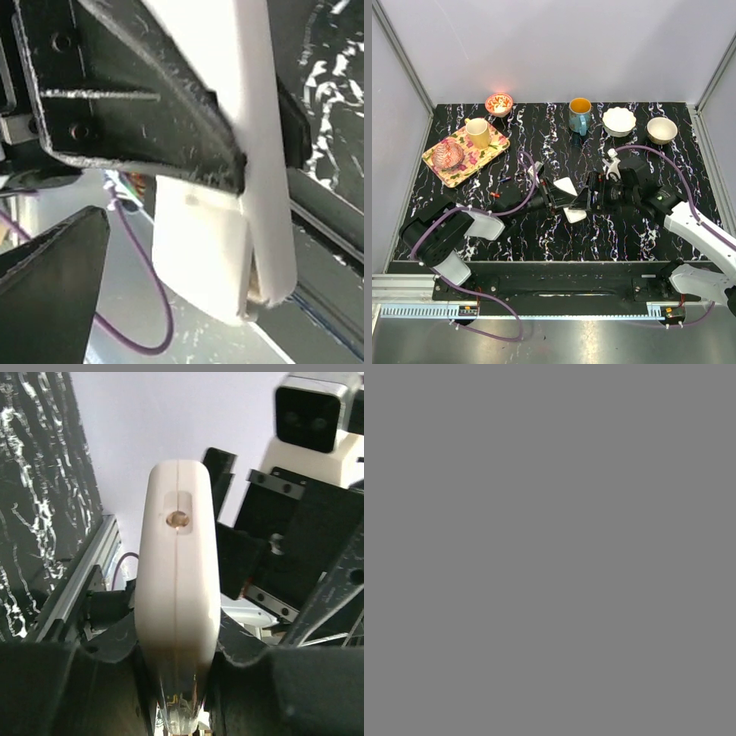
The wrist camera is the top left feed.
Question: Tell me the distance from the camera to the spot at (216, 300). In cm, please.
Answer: Measured from the camera, the spot at (216, 300) is 15.0 centimetres away.

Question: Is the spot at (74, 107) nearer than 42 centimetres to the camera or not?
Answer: yes

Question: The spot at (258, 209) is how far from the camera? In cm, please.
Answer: The z-distance from the camera to the spot at (258, 209) is 13.5 centimetres.

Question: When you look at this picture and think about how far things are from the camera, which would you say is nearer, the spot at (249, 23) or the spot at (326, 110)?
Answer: Of the spot at (326, 110) and the spot at (249, 23), the one nearer the lens is the spot at (249, 23).

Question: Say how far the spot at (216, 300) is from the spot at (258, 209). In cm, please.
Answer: Taking depth into account, the spot at (216, 300) and the spot at (258, 209) are 3.3 centimetres apart.

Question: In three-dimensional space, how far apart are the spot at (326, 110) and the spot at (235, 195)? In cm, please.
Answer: The real-world distance between the spot at (326, 110) and the spot at (235, 195) is approximately 22.3 centimetres.

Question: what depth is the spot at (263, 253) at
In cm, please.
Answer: By my estimate, the spot at (263, 253) is 13.9 centimetres from the camera.

